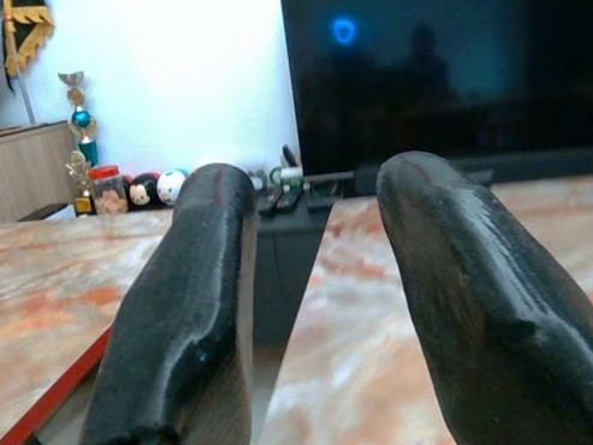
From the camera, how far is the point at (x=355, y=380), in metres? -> 0.383 metres
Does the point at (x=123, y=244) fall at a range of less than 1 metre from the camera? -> yes
